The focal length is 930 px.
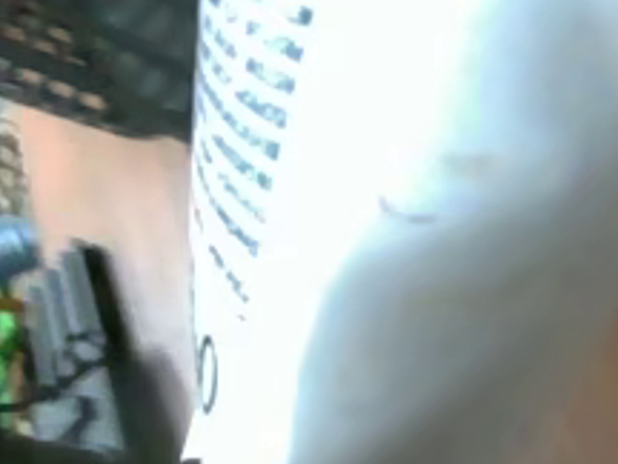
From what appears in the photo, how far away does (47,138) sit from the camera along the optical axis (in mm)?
778

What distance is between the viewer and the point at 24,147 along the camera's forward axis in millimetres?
801

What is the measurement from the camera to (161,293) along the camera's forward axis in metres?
0.604

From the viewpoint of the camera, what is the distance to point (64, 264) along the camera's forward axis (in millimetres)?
655

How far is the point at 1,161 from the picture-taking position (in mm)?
2589
